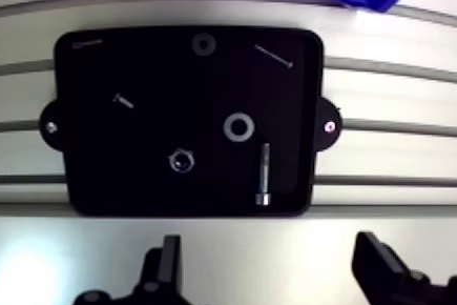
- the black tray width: 152 mm
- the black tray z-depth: 314 mm
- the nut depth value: 317 mm
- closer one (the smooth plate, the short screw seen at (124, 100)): the short screw
